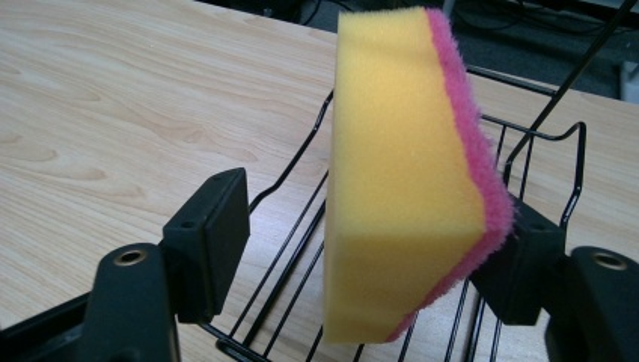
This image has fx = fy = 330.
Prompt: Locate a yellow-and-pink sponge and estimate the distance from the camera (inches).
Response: <406, 174>, 2 inches

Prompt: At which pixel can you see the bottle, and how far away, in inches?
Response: Not in the image

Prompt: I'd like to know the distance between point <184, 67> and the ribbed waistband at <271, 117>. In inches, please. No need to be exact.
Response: Ribbed waistband not found

